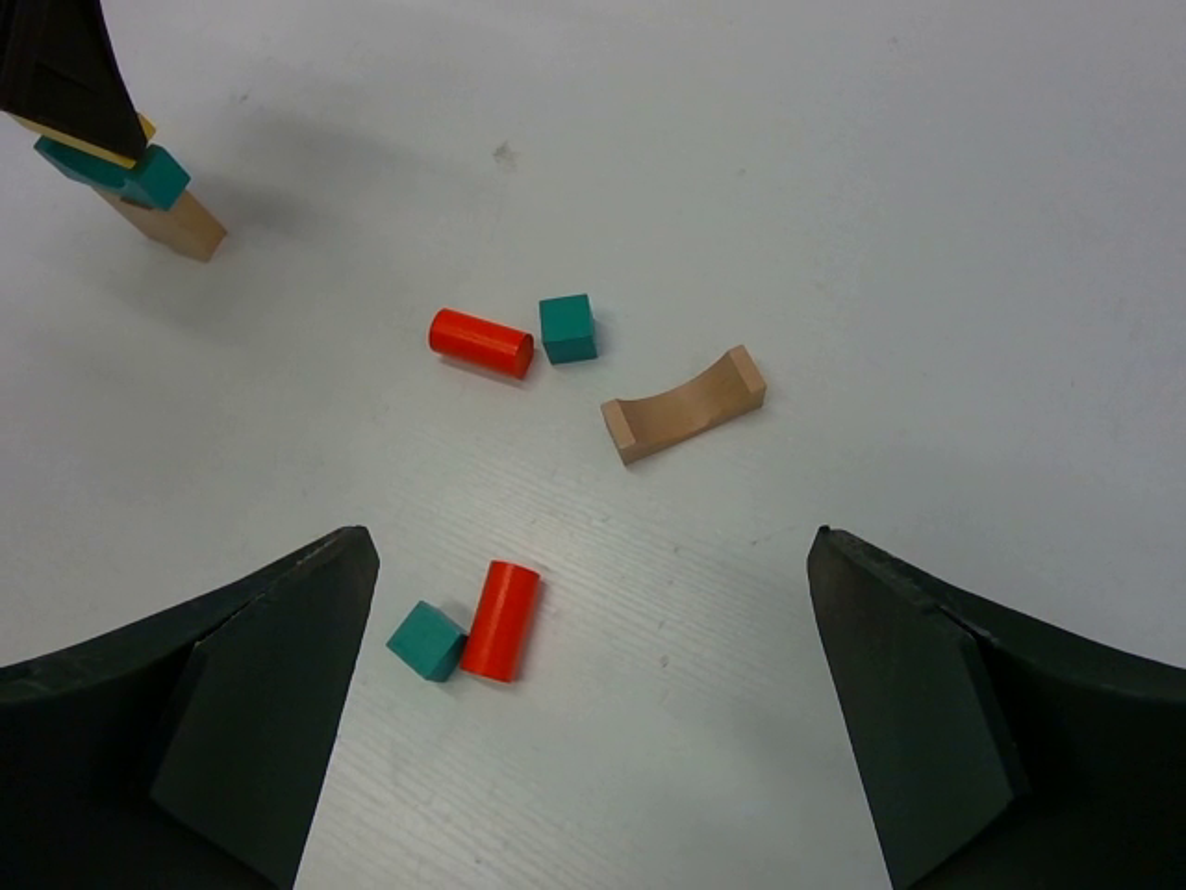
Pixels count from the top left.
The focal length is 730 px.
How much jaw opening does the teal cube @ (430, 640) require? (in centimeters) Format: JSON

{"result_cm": 3.0}

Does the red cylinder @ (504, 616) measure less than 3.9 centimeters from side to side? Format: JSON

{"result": true}

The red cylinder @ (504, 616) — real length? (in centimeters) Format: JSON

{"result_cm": 4.8}

